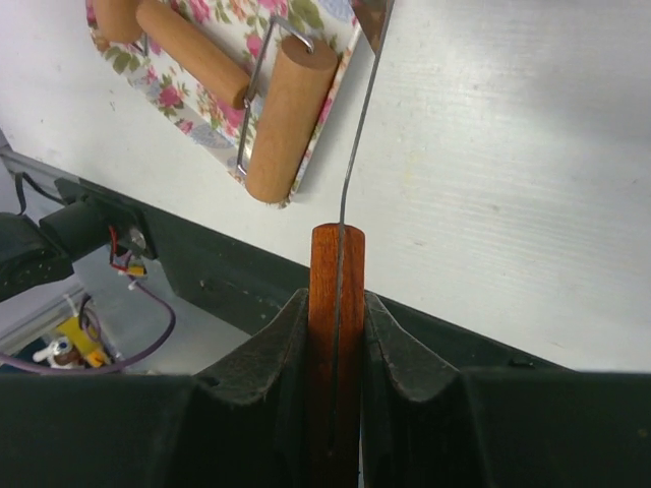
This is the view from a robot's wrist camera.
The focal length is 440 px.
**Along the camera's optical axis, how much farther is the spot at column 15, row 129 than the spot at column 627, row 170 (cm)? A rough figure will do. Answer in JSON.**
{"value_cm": 45}

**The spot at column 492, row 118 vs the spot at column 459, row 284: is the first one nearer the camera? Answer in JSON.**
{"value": true}

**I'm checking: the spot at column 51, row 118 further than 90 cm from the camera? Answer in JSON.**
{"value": false}

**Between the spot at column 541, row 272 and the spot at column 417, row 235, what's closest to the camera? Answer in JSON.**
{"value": "spot at column 541, row 272"}

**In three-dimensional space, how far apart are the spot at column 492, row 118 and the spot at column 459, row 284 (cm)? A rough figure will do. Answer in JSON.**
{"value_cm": 11}

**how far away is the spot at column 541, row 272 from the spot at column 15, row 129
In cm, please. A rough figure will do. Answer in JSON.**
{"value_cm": 70}

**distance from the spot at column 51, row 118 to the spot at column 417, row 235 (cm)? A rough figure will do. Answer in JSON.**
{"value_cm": 48}

